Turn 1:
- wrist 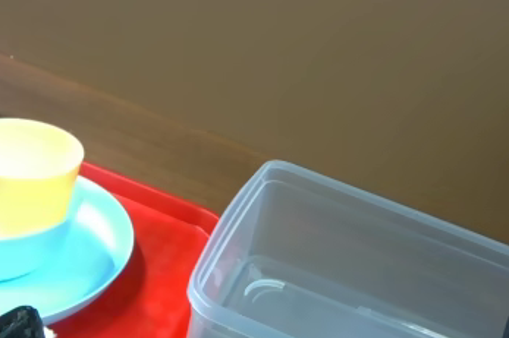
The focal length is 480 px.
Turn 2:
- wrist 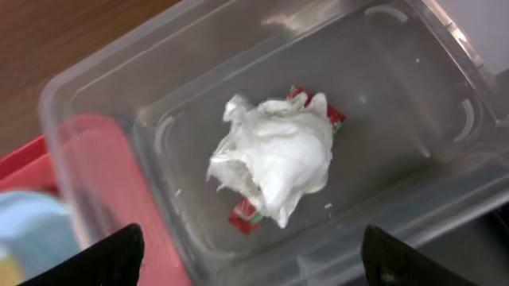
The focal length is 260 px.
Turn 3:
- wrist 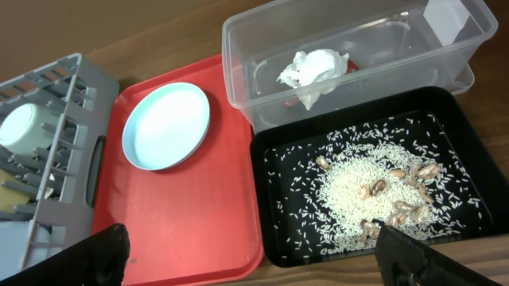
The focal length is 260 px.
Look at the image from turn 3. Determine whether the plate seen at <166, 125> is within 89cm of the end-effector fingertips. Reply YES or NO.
YES

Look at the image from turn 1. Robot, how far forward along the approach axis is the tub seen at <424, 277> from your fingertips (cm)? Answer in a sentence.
Depth-wise, along the approach, the tub seen at <424, 277> lies in front of the fingers by 23.6cm.

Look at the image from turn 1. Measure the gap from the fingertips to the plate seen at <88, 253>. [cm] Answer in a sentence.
The distance from the fingertips to the plate seen at <88, 253> is 29.8cm.

